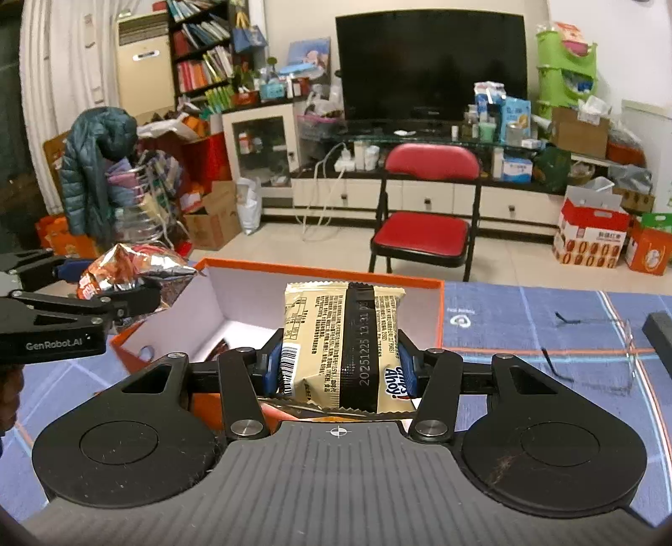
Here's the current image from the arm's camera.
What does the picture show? A black and grey gripper grips a beige and black packet in front of an open box on a blue cloth, with a red chair, a TV and household clutter behind.
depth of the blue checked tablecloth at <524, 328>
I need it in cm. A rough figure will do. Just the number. 35
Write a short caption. A gripper holds a small snack packet in a cluttered living room.
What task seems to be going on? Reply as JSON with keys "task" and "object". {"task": "moving a packet into or out of an open box", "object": "small snack packet"}
